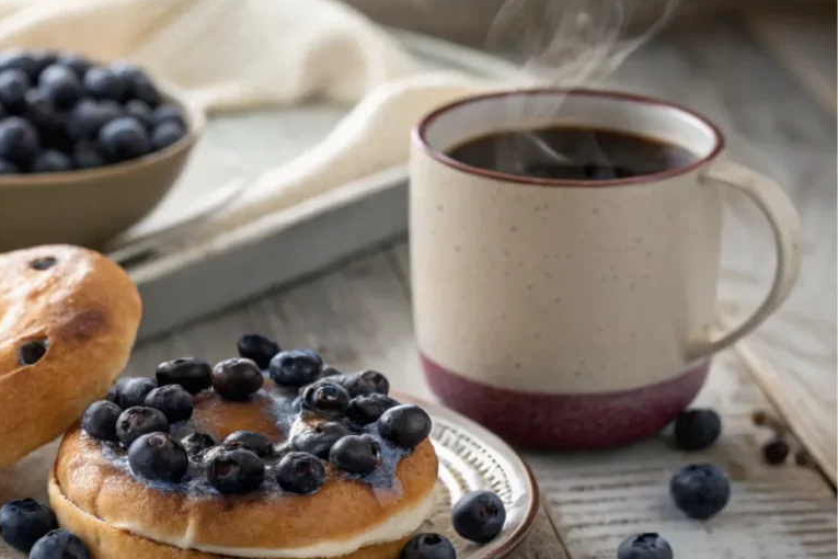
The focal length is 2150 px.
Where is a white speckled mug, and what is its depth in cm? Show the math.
Position in the image: (574, 271)
Endpoints: (416, 305), (796, 224)
Span in pixels = √((796 − 416)² + (305 − 224)²) = 389 px
Physical span ≈ 12.6 cm
Depth = focal length × physical span / span in pixels = 2150 × 12.6 / 389 = 69.6 cm
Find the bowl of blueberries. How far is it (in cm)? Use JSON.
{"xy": [23, 148], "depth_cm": 81.9}
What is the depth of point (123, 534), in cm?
60.5
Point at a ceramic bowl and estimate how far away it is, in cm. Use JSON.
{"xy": [18, 198], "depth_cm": 80.7}
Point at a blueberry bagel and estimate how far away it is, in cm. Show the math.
Position in the image: (248, 477)
Endpoints: (49, 483), (436, 470)
Span in pixels = √((436 − 49)² + (483 − 470)²) = 387 px
Physical span ≈ 11.0 cm
Depth = focal length × physical span / span in pixels = 2150 × 11.0 / 387 = 61.1 cm
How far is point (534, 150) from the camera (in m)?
0.730
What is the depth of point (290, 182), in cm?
86.4
